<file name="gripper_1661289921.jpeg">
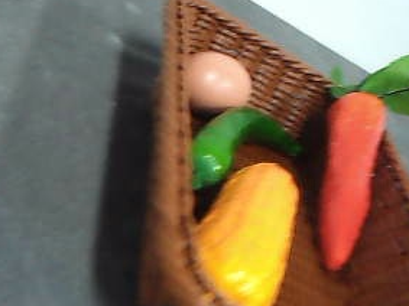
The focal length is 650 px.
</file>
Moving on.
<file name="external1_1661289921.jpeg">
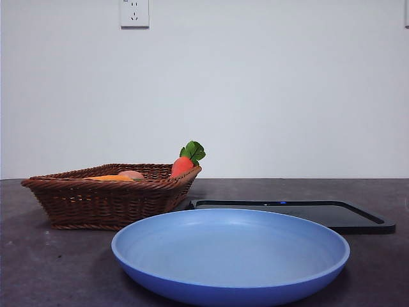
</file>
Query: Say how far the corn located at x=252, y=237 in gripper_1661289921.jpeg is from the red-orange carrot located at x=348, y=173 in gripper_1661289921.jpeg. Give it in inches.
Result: 6.4
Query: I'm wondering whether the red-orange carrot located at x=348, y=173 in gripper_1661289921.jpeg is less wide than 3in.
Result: yep
